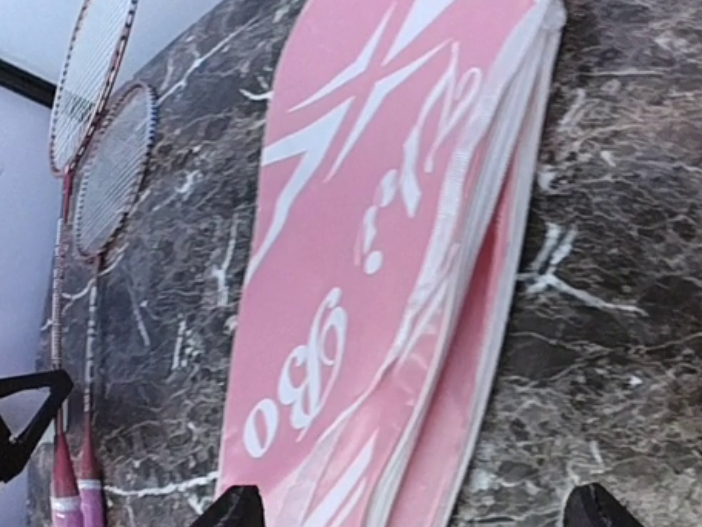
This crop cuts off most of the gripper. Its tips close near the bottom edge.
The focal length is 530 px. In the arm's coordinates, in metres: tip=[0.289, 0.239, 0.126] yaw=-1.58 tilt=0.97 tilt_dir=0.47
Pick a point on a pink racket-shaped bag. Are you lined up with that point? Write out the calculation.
Pink racket-shaped bag: at (407, 105)
Where the gripper would land, going straight down: (585, 471)
Offset right in the image ≈ -0.076 m
Offset up in the image ≈ 0.190 m
Image right, in the arm's axes = (cos(yaw), sin(yaw)) = (cos(-1.58), sin(-1.58)) = (-0.009, -1.000)
Image up, in the arm's axes = (-sin(yaw), cos(yaw)) = (1.000, -0.009)
Move = offset right · image right + offset up · image up = -0.076 · (-0.009, -1.000) + 0.190 · (1.000, -0.009) = (0.191, 0.074) m
Goal = tip + move = (0.289, 0.239) + (0.191, 0.074) = (0.480, 0.313) m
Length of the move = √(0.191² + 0.074²) = 0.205 m
Lined up (within 0.02 m)? 0.205 ≥ 0.02, so no
